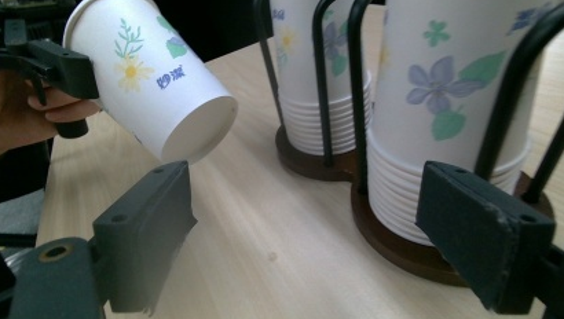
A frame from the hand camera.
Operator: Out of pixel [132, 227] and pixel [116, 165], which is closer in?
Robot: Pixel [132, 227]
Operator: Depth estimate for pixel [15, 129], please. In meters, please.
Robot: 0.234 m
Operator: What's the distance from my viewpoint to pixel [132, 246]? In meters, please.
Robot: 0.063 m
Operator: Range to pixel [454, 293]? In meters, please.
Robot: 0.150 m
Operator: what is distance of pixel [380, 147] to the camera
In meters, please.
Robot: 0.150 m
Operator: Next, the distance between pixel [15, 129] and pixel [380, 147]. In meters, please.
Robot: 0.275 m
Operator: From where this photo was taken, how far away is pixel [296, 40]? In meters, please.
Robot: 0.187 m
